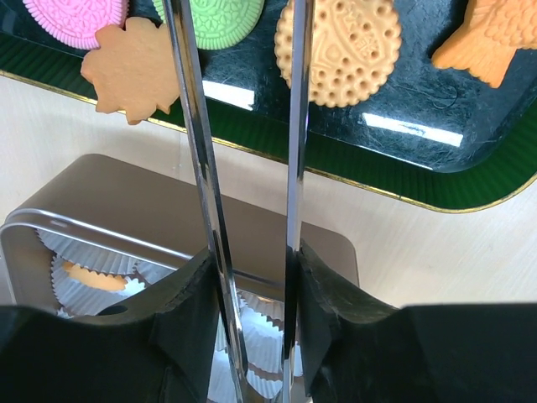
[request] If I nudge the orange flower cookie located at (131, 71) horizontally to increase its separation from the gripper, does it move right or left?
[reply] left
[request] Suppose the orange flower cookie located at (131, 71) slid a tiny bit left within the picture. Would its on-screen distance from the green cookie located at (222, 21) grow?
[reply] yes
